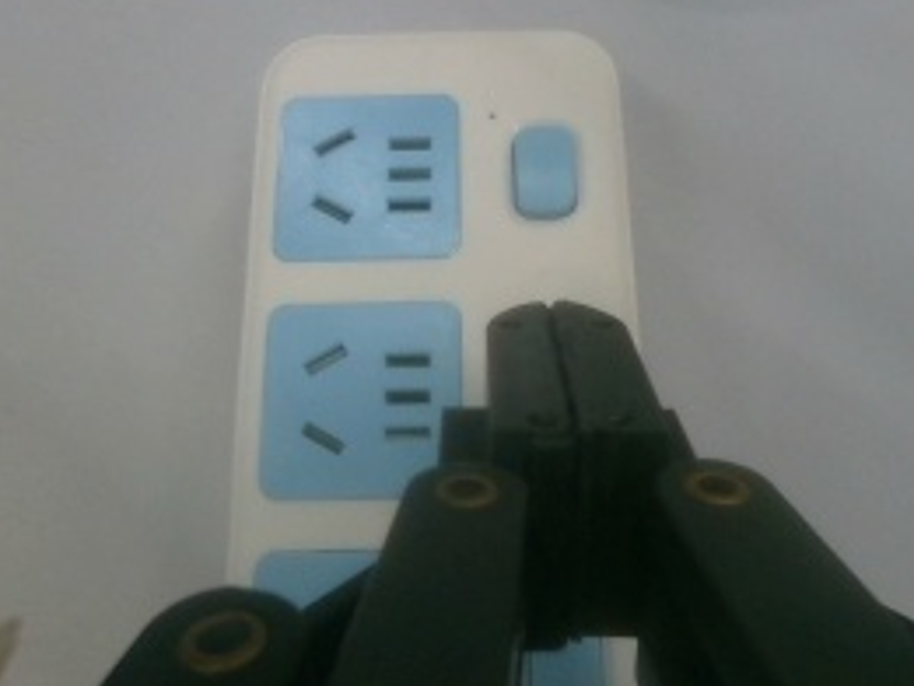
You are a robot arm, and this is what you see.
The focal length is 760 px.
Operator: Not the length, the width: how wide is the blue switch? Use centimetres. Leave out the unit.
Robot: 1.2
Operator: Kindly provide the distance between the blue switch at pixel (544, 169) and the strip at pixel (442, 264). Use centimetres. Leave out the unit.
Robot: 2.6
